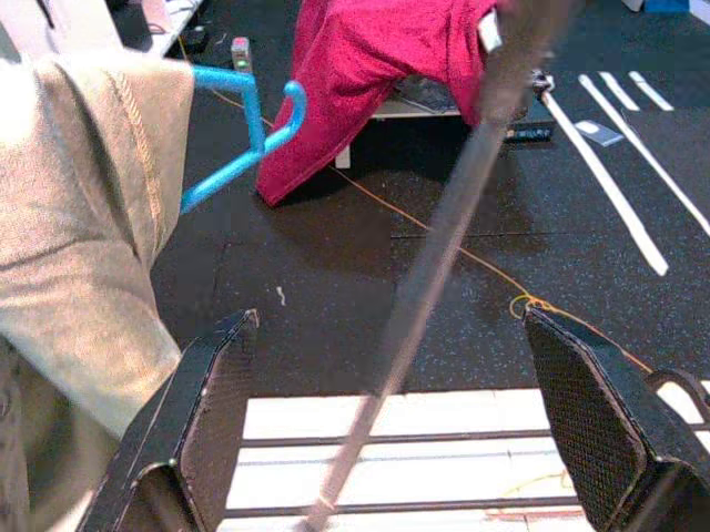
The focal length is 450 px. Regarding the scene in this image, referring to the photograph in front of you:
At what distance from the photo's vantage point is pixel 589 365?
0.083 meters

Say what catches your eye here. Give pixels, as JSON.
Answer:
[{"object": "hanger hook", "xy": [295, 115]}, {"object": "garment", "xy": [77, 211]}, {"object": "rail", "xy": [444, 233]}]

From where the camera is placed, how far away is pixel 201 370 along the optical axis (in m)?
0.079

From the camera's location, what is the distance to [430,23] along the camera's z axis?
1.043m

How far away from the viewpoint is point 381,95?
108.9 centimetres

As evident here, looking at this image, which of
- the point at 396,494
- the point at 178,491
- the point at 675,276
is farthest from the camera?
the point at 675,276

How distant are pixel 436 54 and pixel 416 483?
90.7cm

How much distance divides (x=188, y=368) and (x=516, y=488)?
0.844 meters

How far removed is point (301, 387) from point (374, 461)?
211mm

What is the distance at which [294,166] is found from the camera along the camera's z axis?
1.235m

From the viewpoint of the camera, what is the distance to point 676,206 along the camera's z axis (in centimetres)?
124.8

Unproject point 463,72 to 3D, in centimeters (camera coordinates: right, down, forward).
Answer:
(24.5, -42.4, 101.0)

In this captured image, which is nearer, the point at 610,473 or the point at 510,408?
the point at 610,473

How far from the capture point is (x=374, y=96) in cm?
108.1

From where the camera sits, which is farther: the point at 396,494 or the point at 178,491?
the point at 396,494

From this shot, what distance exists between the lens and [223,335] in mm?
90

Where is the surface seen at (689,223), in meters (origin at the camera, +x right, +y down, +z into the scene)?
(0.908, -0.096, 1.203)
